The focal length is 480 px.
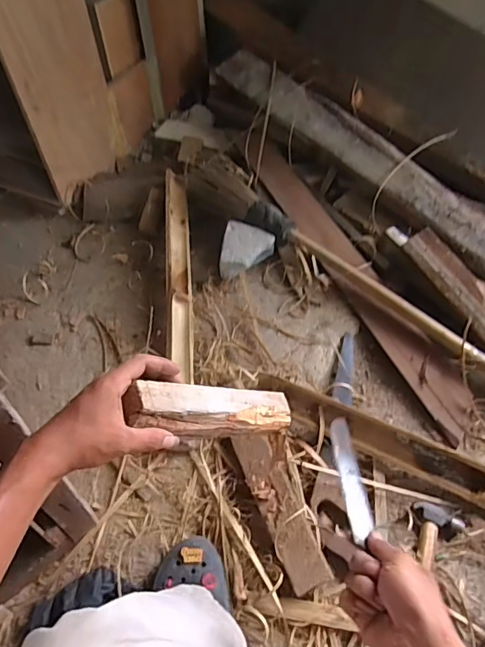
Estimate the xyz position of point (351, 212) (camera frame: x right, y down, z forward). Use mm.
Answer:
(259, -263, 1141)

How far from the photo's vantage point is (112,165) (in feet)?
4.312

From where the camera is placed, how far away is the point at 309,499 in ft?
2.567

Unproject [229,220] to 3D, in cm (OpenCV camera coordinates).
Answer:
(-3.0, -23.4, 109.9)

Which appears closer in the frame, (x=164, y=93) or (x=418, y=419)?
(x=418, y=419)

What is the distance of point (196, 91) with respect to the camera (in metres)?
1.543

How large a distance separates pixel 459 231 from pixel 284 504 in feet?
2.263

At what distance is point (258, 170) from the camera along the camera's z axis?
47.08 inches

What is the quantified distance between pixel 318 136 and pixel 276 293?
42.8 cm

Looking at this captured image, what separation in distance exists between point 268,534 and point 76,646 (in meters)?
0.507

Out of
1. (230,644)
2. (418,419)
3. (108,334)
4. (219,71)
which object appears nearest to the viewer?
(230,644)

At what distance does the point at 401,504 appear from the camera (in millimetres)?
788

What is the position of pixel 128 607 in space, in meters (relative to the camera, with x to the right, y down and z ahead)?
(-0.079, 0.196, 0.334)

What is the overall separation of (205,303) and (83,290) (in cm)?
28.2

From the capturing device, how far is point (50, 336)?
100.2cm

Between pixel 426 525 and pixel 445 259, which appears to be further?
pixel 445 259

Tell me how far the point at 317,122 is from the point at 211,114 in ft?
1.267

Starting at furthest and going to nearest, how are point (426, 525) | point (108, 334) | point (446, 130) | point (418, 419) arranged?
point (446, 130) > point (108, 334) > point (418, 419) > point (426, 525)

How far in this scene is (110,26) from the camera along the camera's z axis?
3.989ft

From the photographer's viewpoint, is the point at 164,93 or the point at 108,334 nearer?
the point at 108,334

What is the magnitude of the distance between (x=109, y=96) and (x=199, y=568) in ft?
3.662

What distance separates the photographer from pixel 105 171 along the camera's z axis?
1.299m

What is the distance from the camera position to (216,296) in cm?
102.2
